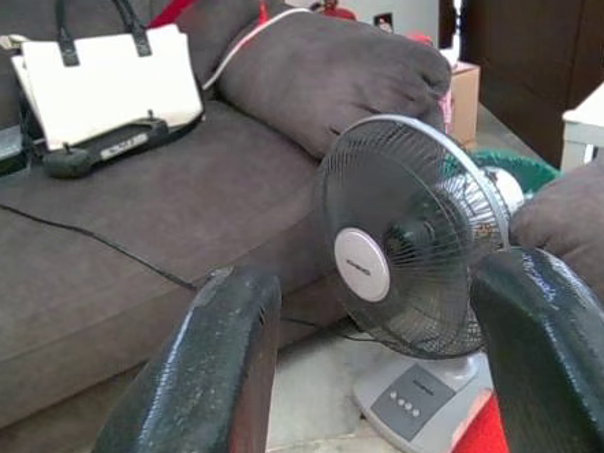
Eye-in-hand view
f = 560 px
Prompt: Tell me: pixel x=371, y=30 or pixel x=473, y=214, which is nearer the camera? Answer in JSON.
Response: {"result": "pixel x=473, y=214"}

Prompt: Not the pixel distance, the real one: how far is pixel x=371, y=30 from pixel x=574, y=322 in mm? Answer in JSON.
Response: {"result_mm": 988}

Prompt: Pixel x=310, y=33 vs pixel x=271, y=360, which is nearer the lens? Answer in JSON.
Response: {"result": "pixel x=271, y=360"}

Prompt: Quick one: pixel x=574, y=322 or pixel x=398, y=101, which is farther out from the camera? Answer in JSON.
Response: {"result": "pixel x=398, y=101"}

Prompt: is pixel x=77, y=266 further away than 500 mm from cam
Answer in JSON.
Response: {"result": true}

